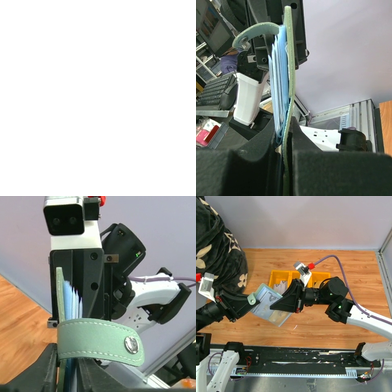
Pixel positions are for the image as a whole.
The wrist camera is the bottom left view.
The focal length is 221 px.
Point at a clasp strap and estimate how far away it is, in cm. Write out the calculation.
Location: (99, 345)
Edge pixels: (99, 359), (103, 320)
Size in the image = √((103 − 99)² + (359 − 320)²) = 39 px
Actual size ≈ 2.1 cm
Distance = focal length × actual size ÷ size in the image = 221 × 2.1 ÷ 39 = 11.9 cm
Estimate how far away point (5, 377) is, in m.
0.63
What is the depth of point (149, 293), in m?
0.45
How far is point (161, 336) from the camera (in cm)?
88.0
